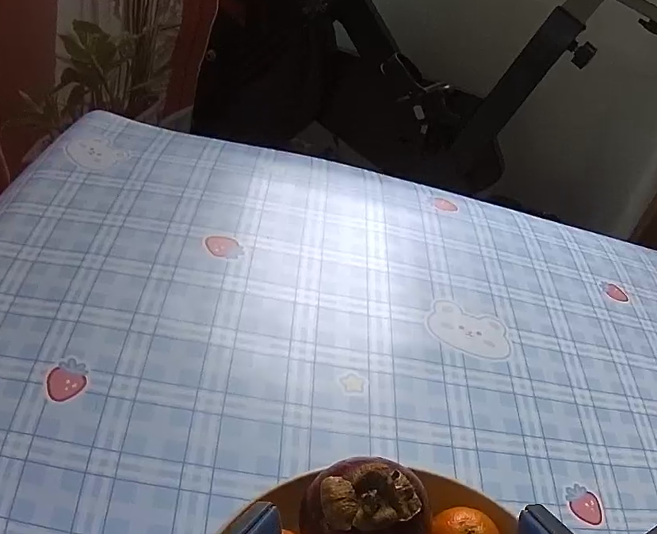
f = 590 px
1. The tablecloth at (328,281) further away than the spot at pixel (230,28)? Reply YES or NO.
NO
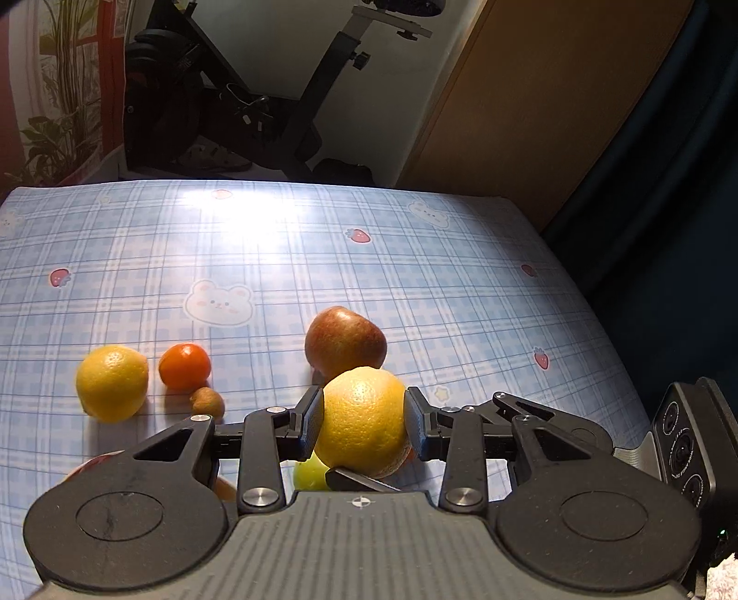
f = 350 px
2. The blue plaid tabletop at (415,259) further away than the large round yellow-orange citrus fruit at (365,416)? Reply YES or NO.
YES
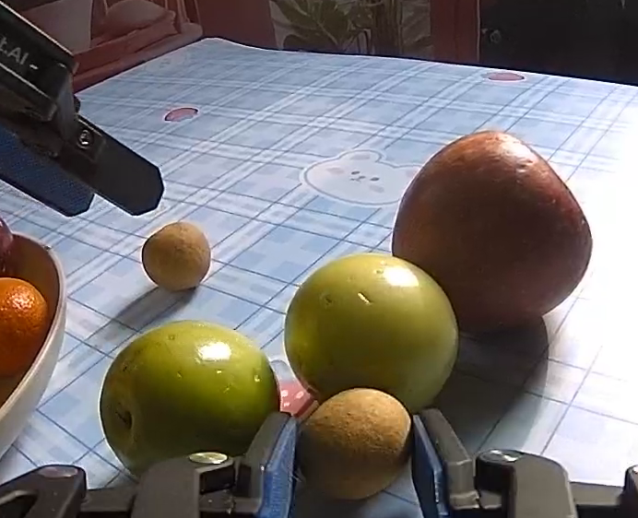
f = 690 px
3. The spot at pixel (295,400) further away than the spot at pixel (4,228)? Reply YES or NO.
NO
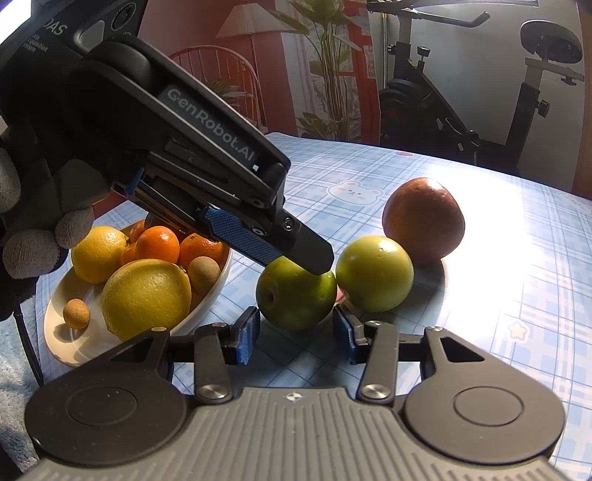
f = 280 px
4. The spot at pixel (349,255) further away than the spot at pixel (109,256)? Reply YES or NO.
NO
